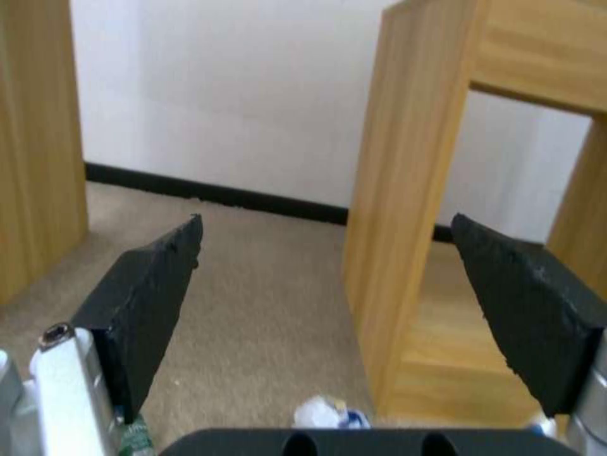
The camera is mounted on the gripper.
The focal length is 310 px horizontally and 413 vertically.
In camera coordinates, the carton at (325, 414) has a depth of 40.4 centimetres.
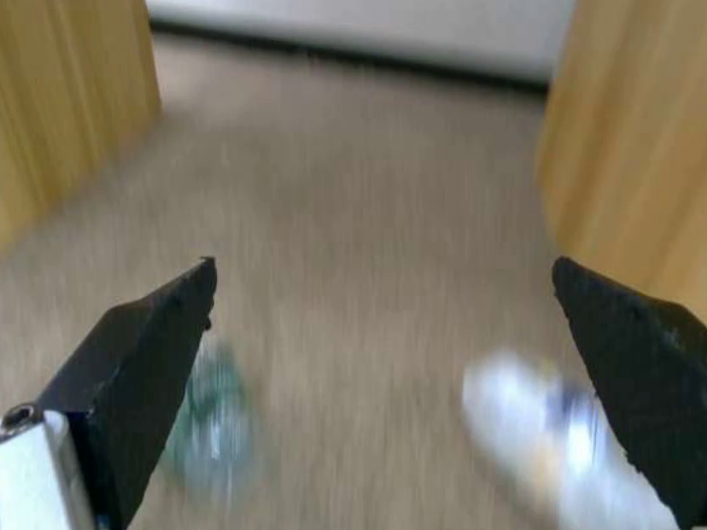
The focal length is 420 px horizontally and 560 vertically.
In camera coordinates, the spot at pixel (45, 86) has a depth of 50.0 centimetres.
